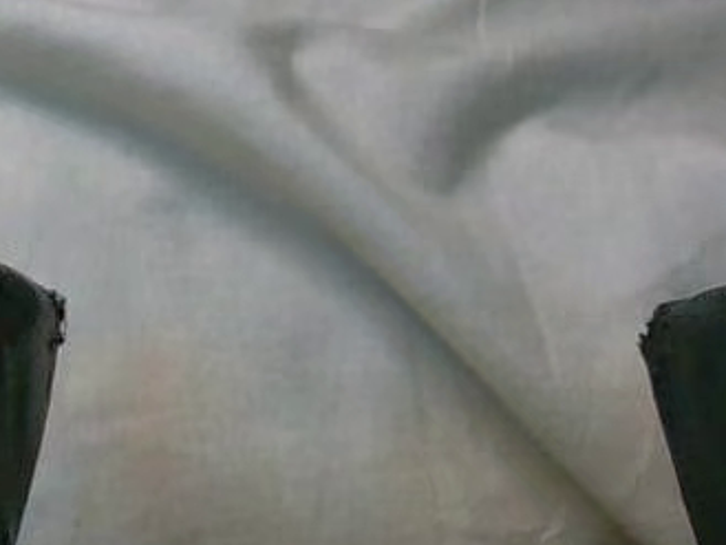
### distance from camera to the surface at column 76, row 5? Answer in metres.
0.159 metres.

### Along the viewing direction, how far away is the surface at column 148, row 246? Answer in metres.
0.141 metres.

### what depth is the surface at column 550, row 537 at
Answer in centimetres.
13.3 centimetres.

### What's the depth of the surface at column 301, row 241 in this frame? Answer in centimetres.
14.0 centimetres.

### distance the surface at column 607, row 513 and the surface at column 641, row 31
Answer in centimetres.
8.8 centimetres.

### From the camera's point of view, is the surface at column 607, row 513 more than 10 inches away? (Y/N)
N.

